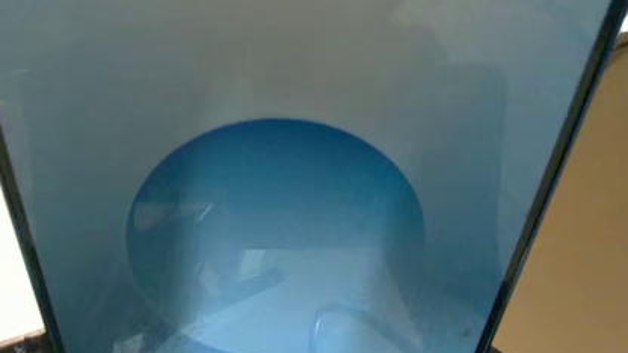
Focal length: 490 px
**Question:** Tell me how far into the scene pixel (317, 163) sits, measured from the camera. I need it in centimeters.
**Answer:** From the viewpoint of this photo, pixel (317, 163) is 7 cm away.

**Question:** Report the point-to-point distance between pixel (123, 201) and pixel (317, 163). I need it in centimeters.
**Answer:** distance from pixel (123, 201) to pixel (317, 163) is roughly 3 cm

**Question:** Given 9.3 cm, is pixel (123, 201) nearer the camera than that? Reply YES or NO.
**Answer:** YES.

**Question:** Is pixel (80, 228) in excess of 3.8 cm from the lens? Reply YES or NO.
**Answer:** YES.

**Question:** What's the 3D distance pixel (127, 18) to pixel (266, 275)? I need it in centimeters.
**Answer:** Between pixel (127, 18) and pixel (266, 275), the distance is 4 cm.

